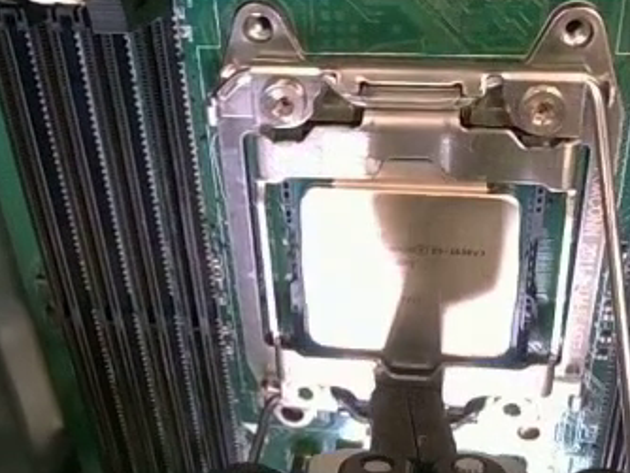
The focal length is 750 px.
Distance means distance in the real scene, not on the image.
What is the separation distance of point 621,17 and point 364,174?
0.053 metres

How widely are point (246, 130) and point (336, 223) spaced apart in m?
0.025

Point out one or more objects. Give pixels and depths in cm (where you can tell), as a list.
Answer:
- thin wire lever (619, 313)
- cpu (370, 240): 14.6 cm

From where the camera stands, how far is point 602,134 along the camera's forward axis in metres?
0.132

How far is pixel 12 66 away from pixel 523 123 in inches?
3.86

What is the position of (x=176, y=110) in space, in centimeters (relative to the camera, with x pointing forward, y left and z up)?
(14.4, 2.7, 2.4)

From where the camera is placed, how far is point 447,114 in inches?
5.17

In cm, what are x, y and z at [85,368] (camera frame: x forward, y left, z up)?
(18.9, 5.7, -3.3)

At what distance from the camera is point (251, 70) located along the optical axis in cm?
13.6

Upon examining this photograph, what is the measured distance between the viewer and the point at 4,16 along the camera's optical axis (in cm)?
12.9

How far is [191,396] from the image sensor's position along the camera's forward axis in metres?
0.189

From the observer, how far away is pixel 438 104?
130 millimetres

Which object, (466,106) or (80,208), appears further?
(80,208)

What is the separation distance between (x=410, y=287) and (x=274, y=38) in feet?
0.183

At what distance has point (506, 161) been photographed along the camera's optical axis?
0.435 feet

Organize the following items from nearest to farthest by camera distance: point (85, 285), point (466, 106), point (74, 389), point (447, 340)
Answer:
1. point (466, 106)
2. point (447, 340)
3. point (85, 285)
4. point (74, 389)

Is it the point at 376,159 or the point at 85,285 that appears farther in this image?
the point at 85,285

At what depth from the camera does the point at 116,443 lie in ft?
0.659
